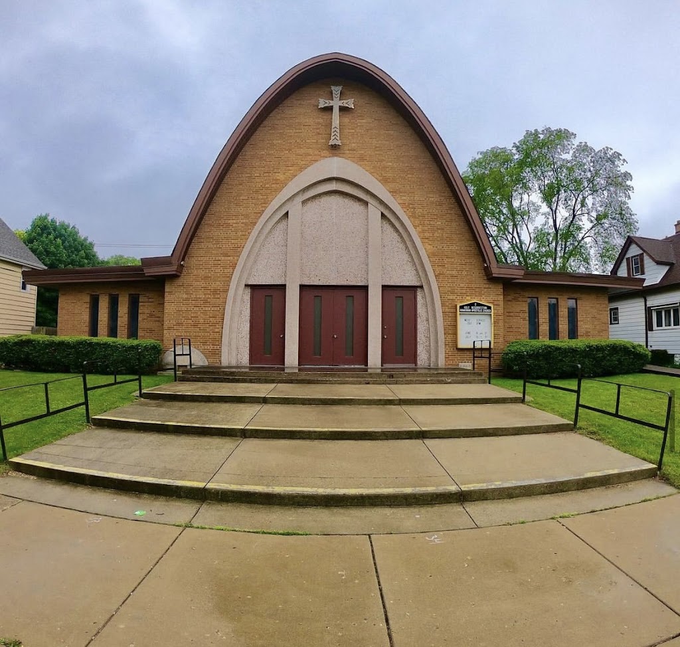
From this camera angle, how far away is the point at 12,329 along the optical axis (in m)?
18.2

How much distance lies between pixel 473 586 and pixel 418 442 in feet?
9.16

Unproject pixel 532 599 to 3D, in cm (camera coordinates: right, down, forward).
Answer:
(127, 183, 247)

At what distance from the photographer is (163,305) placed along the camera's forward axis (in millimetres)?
12539

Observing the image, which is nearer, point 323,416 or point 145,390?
point 323,416

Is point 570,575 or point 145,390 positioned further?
point 145,390

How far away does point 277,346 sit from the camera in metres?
12.1

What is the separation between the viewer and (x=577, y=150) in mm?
25031

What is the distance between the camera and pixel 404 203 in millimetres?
12375

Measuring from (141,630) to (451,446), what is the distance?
408cm

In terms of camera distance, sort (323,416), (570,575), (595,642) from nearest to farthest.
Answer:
(595,642) → (570,575) → (323,416)

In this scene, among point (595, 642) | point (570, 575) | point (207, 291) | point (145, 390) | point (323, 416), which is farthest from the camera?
point (207, 291)

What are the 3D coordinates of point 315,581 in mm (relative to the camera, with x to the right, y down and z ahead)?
(-171, 1816, 2625)

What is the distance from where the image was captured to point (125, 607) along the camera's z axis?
237cm

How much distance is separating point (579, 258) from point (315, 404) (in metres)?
26.4

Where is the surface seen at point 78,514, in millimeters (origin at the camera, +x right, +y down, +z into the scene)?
(-2488, 1813, 3541)

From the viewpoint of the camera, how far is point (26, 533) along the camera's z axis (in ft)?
10.5

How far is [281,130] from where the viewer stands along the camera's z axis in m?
12.6

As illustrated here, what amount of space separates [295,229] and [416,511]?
1009 cm

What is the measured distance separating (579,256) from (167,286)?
26687mm

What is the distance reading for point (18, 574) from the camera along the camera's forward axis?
2670 millimetres

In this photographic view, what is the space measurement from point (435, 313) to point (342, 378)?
4473 mm

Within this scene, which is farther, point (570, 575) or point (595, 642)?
point (570, 575)
